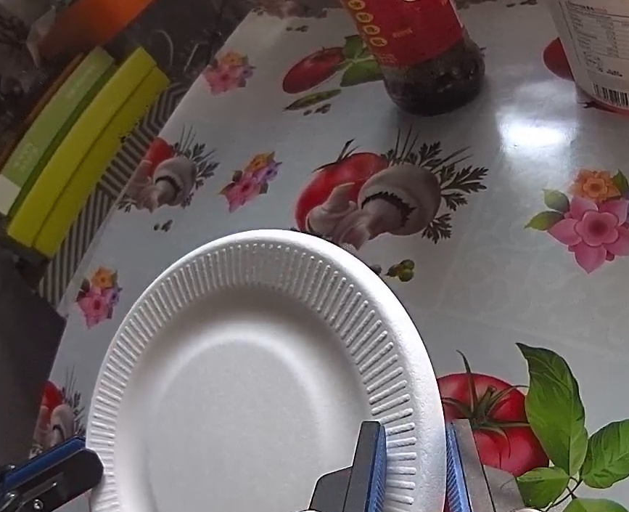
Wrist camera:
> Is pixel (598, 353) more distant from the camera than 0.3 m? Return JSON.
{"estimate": false}
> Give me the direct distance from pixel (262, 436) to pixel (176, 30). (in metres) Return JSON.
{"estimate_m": 0.594}
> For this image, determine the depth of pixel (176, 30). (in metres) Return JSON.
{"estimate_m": 0.564}
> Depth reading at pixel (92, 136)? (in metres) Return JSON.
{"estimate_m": 0.492}
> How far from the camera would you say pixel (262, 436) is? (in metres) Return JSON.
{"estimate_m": 0.155}
